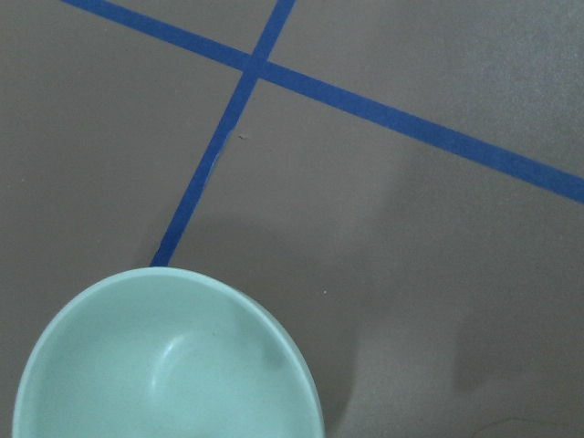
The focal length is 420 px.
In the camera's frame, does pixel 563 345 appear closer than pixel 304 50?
Yes

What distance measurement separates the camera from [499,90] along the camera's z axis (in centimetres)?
19.5

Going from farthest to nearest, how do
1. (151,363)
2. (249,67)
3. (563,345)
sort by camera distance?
(249,67)
(151,363)
(563,345)

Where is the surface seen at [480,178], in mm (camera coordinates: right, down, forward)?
(86, -18, 193)

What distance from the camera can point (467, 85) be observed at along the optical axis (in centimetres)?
19.9

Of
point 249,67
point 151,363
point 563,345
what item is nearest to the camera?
point 563,345

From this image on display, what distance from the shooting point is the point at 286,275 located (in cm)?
21.3

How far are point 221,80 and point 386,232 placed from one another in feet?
0.40

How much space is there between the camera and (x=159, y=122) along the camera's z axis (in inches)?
9.55

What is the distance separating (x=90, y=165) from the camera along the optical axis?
252mm

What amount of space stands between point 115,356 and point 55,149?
0.463ft

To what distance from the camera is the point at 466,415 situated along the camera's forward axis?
185mm

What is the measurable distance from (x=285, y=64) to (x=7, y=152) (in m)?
0.19

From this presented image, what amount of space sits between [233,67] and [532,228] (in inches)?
6.75

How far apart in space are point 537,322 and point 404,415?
72mm

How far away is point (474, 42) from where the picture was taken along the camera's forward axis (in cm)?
20.0

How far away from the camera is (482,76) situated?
0.649 ft

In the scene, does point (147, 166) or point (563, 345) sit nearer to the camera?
point (563, 345)

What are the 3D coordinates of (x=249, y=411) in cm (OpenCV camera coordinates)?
(-2.0, 9.2, 20.0)

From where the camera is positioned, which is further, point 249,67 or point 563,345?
point 249,67

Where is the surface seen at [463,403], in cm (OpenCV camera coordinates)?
(7.6, 8.3, 18.6)

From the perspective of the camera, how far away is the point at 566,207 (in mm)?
183
